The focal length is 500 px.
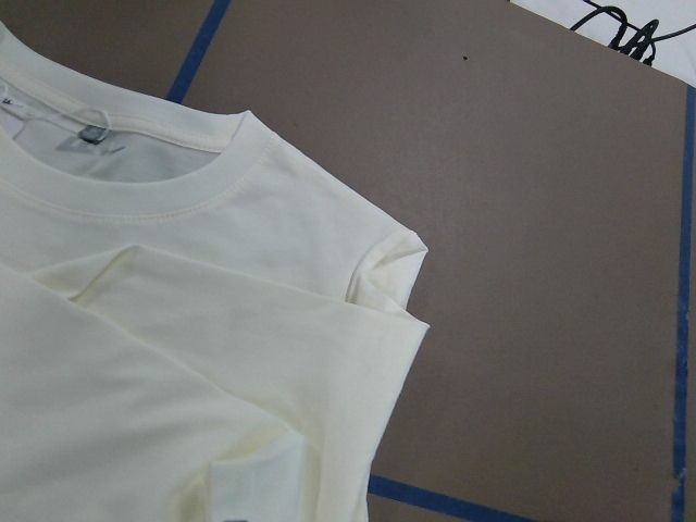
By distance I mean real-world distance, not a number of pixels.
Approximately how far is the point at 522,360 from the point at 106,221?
0.275m

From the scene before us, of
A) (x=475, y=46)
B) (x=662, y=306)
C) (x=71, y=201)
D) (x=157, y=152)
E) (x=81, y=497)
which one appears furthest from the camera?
(x=475, y=46)

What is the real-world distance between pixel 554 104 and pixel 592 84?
0.050m

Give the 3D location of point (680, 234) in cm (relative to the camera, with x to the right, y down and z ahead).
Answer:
(26.7, -2.0, 40.4)

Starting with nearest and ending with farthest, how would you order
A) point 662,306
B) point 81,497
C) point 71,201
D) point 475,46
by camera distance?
point 81,497 → point 71,201 → point 662,306 → point 475,46

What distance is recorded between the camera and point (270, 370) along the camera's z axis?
0.946 feet

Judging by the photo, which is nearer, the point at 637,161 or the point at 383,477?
the point at 383,477

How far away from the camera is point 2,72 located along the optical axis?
0.304 m

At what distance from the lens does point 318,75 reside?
14.31 inches

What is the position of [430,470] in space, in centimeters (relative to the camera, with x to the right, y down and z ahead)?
(4.8, 12.5, 29.8)

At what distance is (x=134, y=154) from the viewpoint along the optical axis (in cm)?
30.7

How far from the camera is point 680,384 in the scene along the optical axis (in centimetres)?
36.1

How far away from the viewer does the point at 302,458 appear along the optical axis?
0.271 metres

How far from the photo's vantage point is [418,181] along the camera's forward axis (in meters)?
0.358

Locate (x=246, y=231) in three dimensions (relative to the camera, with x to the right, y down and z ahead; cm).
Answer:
(-6.4, -1.8, 31.2)

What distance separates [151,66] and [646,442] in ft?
1.367

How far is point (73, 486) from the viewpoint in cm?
24.7

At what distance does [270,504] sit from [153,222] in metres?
0.171

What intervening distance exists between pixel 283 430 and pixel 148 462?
70 mm

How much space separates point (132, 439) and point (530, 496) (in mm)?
234

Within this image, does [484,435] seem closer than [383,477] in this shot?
No

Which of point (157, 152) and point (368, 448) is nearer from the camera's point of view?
point (368, 448)

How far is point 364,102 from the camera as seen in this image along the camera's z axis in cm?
36.6
